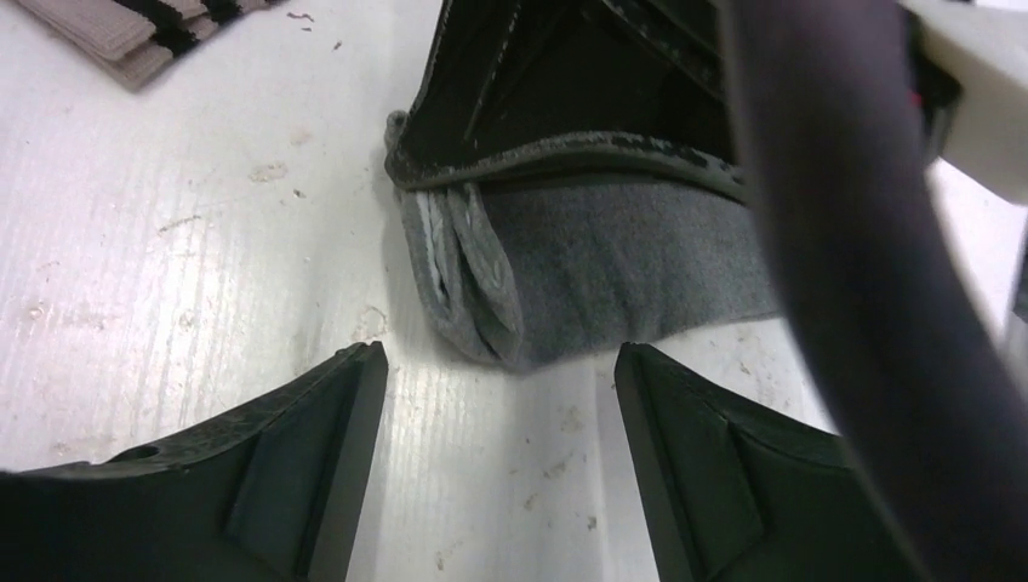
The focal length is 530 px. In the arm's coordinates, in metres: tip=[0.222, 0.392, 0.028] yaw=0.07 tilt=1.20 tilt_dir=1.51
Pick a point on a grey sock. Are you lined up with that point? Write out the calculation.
Grey sock: at (565, 269)
Going straight down, the gripper lands at: (480, 365)
Offset right in the picture ≈ 0.028 m
Offset up in the picture ≈ 0.034 m
Picture right, in the arm's axes = (cos(yaw), sin(yaw)) = (cos(0.07), sin(0.07)) = (0.998, 0.070)
Picture up, in the arm's axes = (-sin(yaw), cos(yaw)) = (-0.070, 0.998)
Move = offset right × picture right + offset up × picture up = 0.028 × (0.998, 0.070) + 0.034 × (-0.070, 0.998) = (0.026, 0.036) m
Goal = tip + move = (0.222, 0.392) + (0.026, 0.036) = (0.248, 0.428) m
Length of the move = √(0.026² + 0.036²) = 0.044 m
Lined up (within 0.02 m)? 0.044 ≥ 0.02, so no
